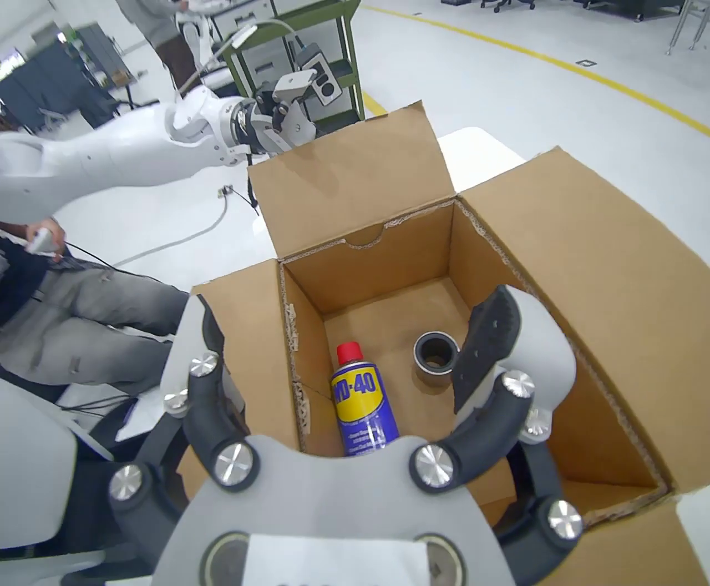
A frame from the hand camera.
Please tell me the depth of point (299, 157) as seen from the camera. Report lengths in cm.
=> I'd estimate 35.0 cm.
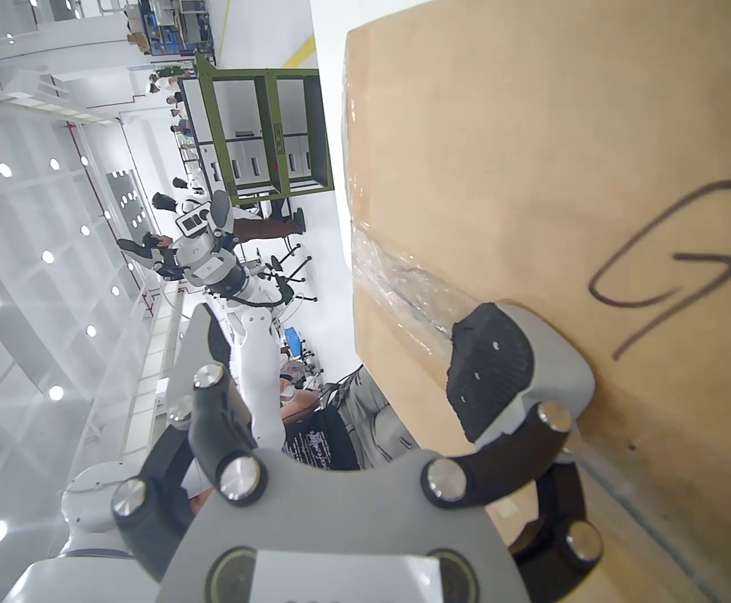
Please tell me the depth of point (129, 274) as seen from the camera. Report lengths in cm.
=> I'd estimate 643.5 cm.
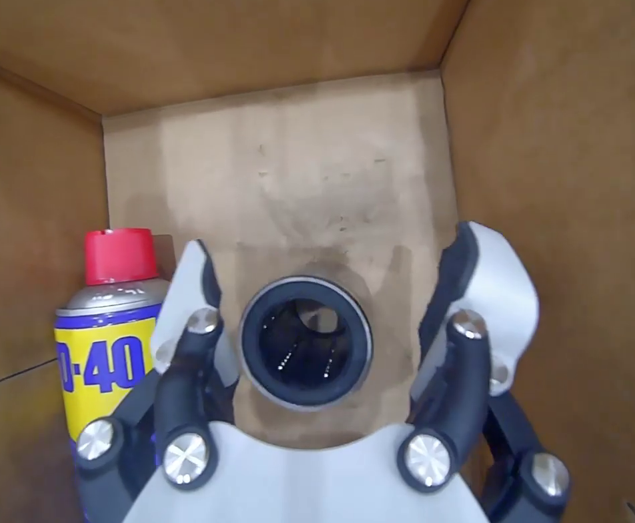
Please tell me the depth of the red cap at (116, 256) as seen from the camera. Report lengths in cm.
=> I'd estimate 15.2 cm.
